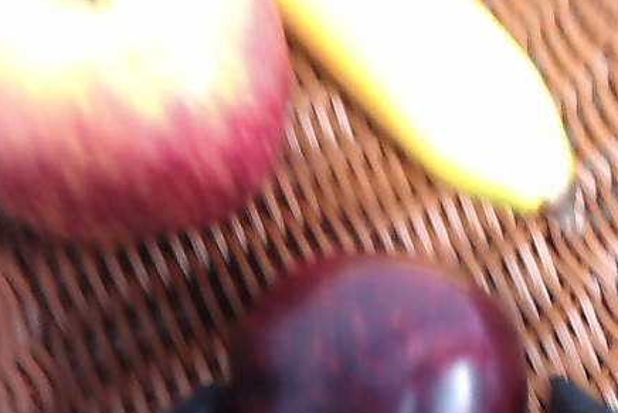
[request] Identify which of the banana and the plum is farther from the gripper's fingertips.
[reply] the banana
[request] Which horizontal direction must the red-yellow apple itself travel to be centred in the picture?
[reply] right
[request] Which vertical direction in the image leads the gripper toward the red-yellow apple?
[reply] up
